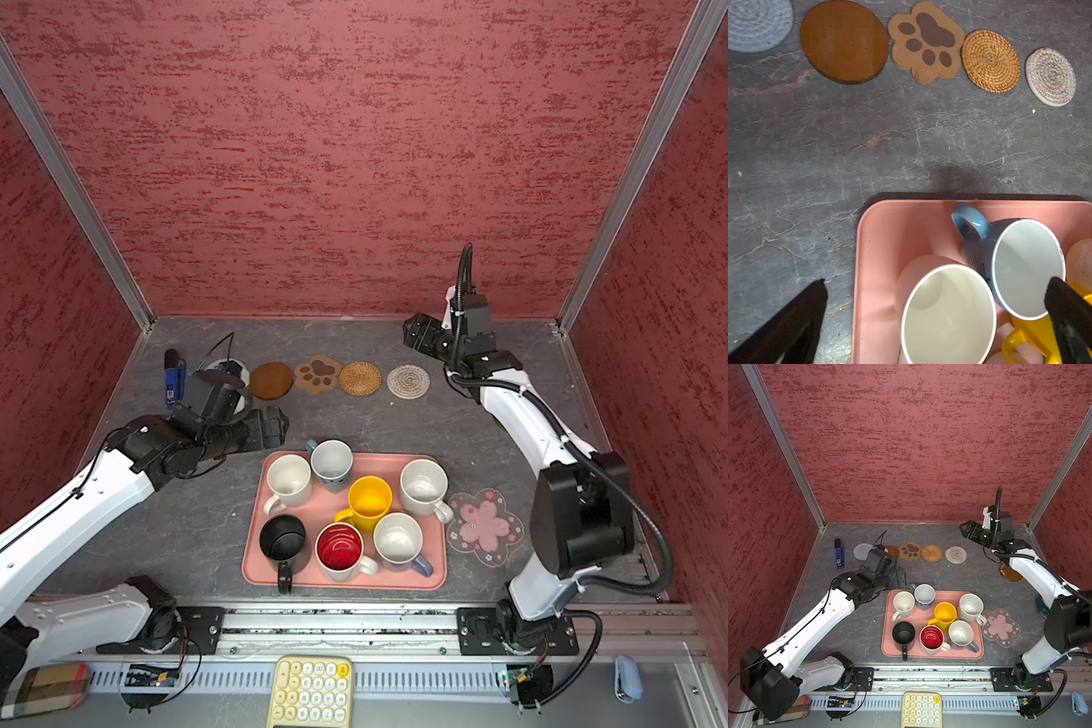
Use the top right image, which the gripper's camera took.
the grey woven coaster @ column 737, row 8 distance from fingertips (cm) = 36.8
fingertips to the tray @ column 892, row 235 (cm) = 19.2
